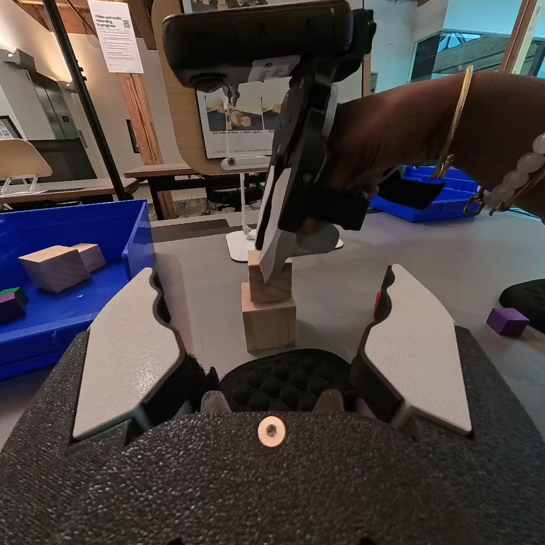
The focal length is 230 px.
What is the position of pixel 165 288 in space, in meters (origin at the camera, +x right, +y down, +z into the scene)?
(-0.160, 0.024, 0.342)

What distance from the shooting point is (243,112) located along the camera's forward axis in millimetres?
357

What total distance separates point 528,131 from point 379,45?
5.998m

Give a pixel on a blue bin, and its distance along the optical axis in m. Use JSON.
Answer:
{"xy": [134, 236], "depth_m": 0.248}

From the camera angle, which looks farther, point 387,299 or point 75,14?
point 75,14

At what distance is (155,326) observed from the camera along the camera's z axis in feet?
0.268

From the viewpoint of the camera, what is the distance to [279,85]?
0.363 meters

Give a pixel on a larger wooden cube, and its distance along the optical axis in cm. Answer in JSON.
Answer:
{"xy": [268, 324], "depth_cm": 21.7}

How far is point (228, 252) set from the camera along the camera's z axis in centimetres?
45.1

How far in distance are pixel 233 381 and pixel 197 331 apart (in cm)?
9.5

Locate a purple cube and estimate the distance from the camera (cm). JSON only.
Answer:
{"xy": [507, 321], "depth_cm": 22.6}

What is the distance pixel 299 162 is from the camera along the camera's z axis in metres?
0.137

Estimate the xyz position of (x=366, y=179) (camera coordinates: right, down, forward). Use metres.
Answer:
(0.072, -0.071, 0.174)

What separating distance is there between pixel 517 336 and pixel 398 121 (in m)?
0.251

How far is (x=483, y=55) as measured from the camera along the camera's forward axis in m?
4.189

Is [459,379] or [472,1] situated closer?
[459,379]

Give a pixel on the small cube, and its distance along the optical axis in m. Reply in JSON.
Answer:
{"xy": [271, 286], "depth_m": 0.205}

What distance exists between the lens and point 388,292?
0.313ft

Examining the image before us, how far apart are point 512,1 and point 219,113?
697.4 centimetres

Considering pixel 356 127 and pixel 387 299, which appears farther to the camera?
pixel 356 127

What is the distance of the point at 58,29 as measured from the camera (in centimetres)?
103.9
